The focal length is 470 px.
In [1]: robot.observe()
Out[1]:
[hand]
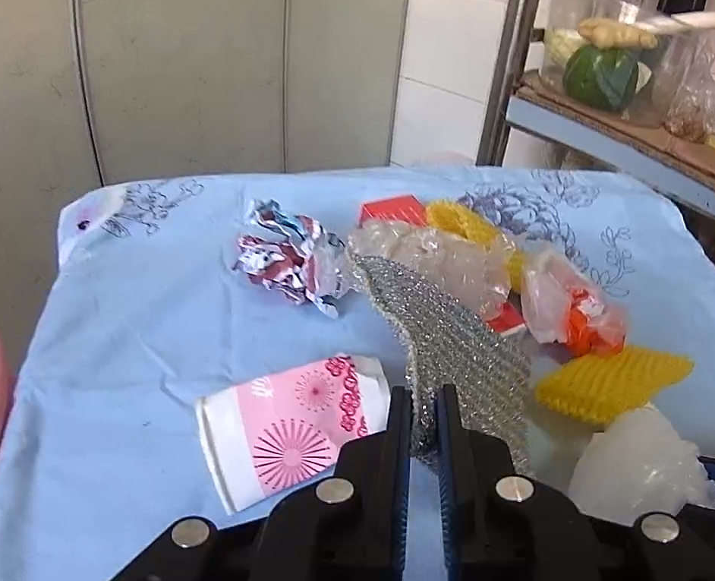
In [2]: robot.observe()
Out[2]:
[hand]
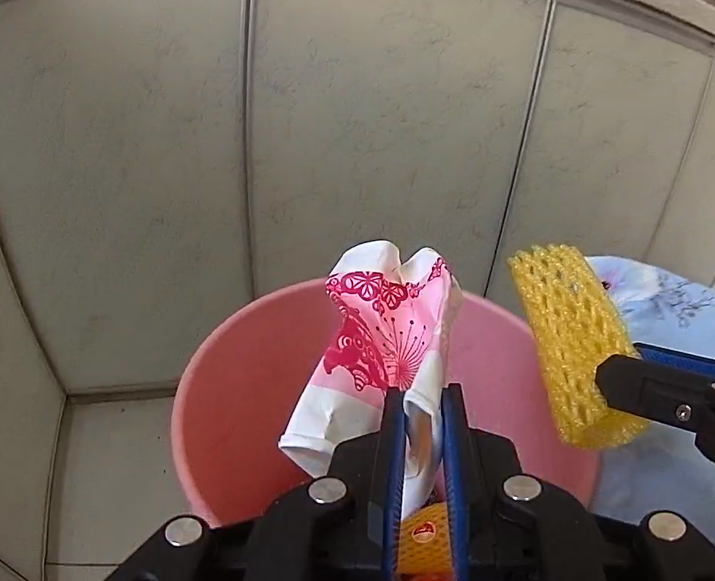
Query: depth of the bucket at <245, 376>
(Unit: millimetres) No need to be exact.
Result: 288
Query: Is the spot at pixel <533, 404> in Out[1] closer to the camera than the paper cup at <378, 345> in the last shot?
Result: No
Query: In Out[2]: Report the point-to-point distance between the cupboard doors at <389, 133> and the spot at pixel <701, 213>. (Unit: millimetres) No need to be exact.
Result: 770
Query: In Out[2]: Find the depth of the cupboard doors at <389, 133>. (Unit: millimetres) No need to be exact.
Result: 595
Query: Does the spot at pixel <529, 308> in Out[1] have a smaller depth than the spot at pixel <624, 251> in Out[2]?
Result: Yes
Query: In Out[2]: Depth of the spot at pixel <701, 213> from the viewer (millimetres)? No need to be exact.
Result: 838
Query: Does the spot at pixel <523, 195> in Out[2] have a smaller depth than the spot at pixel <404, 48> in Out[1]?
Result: Yes
